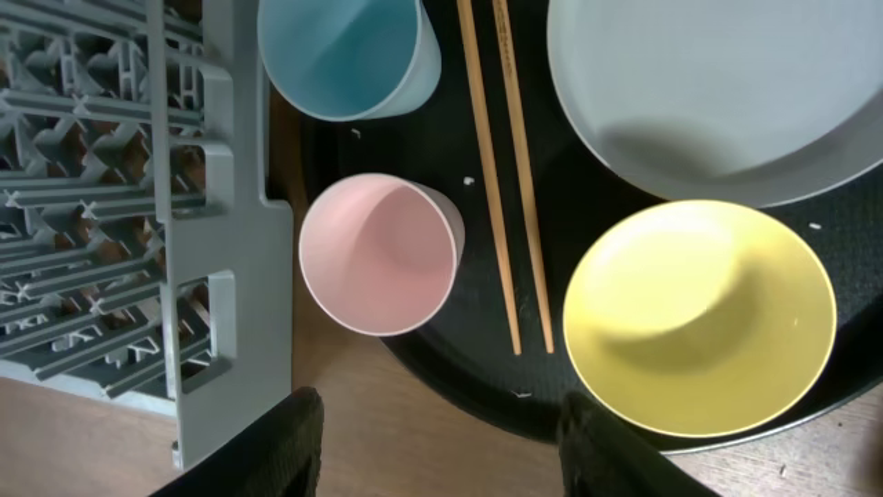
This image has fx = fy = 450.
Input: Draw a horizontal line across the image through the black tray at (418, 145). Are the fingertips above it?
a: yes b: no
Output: b
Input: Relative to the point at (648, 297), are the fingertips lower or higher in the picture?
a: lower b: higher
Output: a
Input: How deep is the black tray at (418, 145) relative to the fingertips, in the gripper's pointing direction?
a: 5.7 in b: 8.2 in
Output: b
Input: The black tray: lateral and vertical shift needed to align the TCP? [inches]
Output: Left 0.5 in, up 0.5 in.
